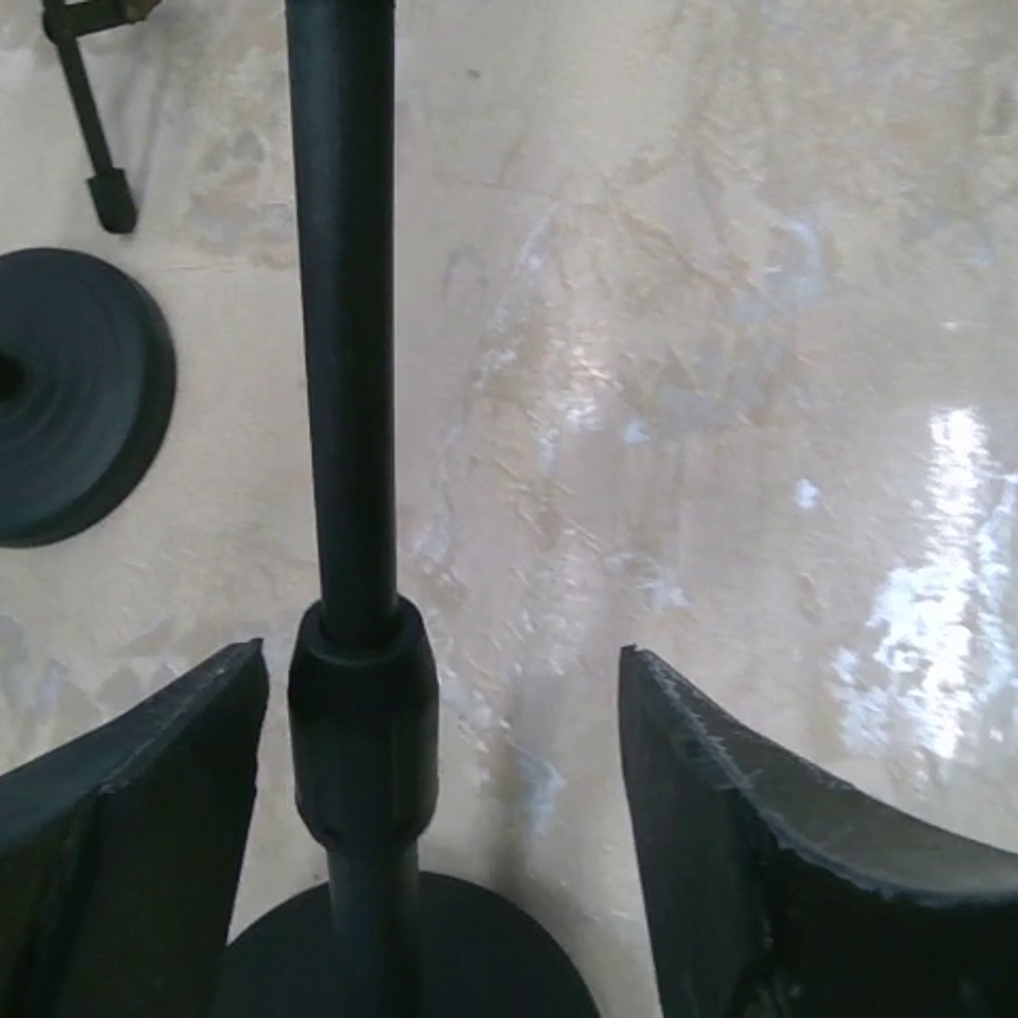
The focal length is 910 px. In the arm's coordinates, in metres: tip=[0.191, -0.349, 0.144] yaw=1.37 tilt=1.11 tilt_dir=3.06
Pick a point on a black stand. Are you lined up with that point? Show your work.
Black stand: at (346, 319)
Where the gripper would land, going straight down: (440, 666)
Gap right in the picture ≈ 0.004 m
Gap up in the picture ≈ 0.036 m
Picture right, in the arm's axes = (cos(yaw), sin(yaw)) = (cos(1.37), sin(1.37)) = (0.199, 0.980)
Picture up, in the arm's axes = (-sin(yaw), cos(yaw)) = (-0.980, 0.199)
Move = gap right × picture right + gap up × picture up = 0.004 × (0.199, 0.980) + 0.036 × (-0.980, 0.199) = (-0.034, 0.011) m
Target = tip + move = (0.191, -0.349) + (-0.034, 0.011) = (0.157, -0.338) m
Distance to move = √((-0.034)² + 0.011²) = 0.036 m
Lined up (within 0.02 m)? 0.036 ≥ 0.02, so no
